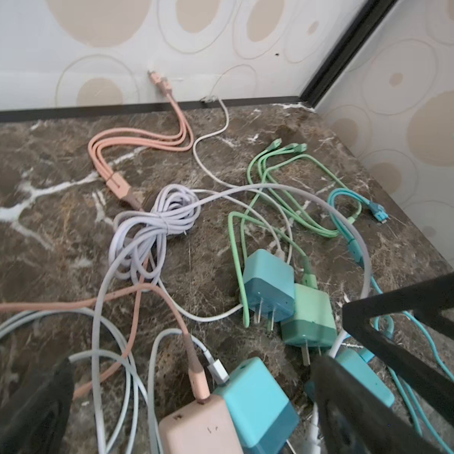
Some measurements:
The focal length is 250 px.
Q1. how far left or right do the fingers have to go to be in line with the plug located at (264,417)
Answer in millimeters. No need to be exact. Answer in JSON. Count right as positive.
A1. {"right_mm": 48}

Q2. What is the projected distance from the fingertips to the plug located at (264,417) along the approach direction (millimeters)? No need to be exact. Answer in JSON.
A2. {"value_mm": 33}

